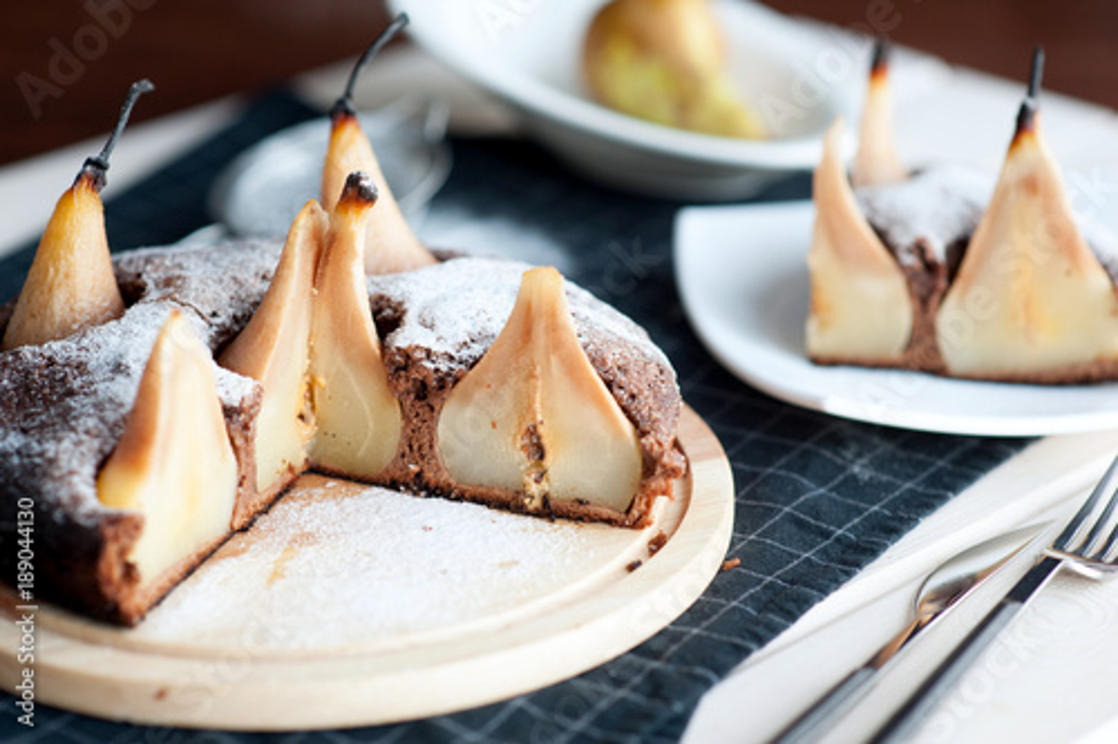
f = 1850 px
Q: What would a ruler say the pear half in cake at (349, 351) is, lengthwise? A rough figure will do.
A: About 9 centimeters
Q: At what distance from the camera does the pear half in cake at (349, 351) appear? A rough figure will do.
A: About 56 centimeters
